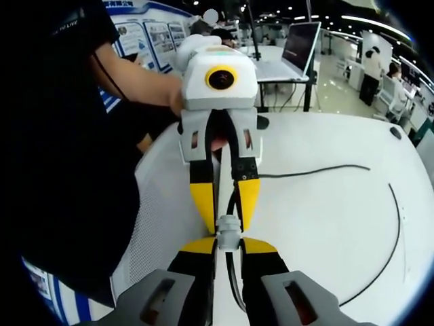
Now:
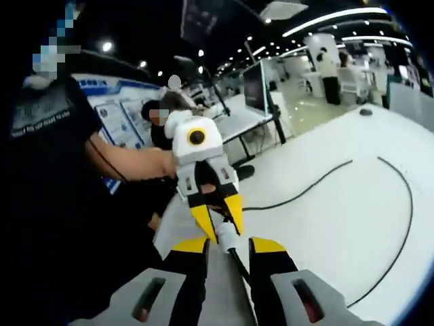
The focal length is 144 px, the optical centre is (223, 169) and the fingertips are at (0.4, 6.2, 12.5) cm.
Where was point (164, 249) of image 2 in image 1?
[145, 180]
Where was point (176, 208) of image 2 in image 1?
[171, 139]
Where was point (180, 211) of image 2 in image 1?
[174, 143]
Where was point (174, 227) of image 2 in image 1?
[162, 159]
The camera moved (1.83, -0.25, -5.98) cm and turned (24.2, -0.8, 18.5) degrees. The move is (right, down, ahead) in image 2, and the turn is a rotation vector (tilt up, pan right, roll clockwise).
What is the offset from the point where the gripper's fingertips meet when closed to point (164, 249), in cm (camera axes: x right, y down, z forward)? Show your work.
Same point in image 1: (145, 180)
Lens distortion: too large to triangulate
Estimated depth ≈ 25.9 cm
Right of the camera ≈ -12.9 cm
Down from the camera ≈ 17.5 cm
Offset = (right, down, depth) - fingertips = (-12.9, 17.5, 25.9) - (0.4, 6.2, 12.5) = (-13.3, 11.3, 13.4) cm
Between the fingers? no
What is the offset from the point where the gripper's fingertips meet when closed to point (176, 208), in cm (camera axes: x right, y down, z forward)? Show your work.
Same point in image 1: (171, 139)
Lens distortion: too large to triangulate
Estimated depth ≈ 35.2 cm
Right of the camera ≈ -12.3 cm
Down from the camera ≈ 10.1 cm
Offset = (right, down, depth) - fingertips = (-12.3, 10.1, 35.2) - (0.4, 6.2, 12.5) = (-12.7, 3.9, 22.7) cm
Between the fingers? no
